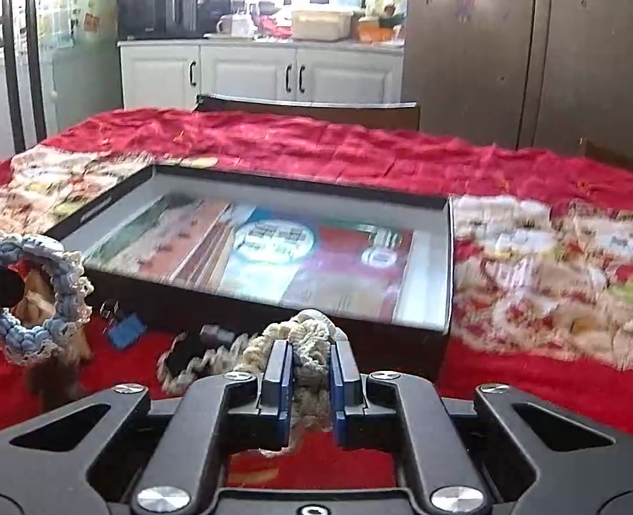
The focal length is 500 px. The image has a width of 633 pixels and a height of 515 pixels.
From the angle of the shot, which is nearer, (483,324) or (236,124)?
(483,324)

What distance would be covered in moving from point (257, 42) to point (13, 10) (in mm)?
1052

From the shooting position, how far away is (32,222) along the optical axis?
0.481 meters

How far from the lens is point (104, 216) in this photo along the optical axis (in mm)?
449

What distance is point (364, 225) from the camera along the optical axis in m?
0.474

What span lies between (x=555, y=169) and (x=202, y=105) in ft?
2.279

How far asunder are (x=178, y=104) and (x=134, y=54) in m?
0.341

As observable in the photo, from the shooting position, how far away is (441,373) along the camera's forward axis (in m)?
0.307

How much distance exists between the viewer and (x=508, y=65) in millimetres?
1378

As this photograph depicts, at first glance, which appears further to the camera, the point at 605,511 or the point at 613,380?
the point at 613,380

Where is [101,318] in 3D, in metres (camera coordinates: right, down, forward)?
(-0.156, 0.046, 0.341)

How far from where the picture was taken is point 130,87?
2.202 metres

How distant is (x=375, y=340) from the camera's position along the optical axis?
0.967 feet

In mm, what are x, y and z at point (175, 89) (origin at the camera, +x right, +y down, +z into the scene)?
(-641, -757, 2122)

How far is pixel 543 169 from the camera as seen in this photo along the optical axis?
65.6 cm

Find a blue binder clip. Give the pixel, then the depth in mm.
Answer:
(124, 333), 323 mm

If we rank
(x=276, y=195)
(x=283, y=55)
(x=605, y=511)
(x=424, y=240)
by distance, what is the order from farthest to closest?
(x=283, y=55) → (x=276, y=195) → (x=424, y=240) → (x=605, y=511)

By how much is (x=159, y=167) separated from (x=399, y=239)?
0.887ft
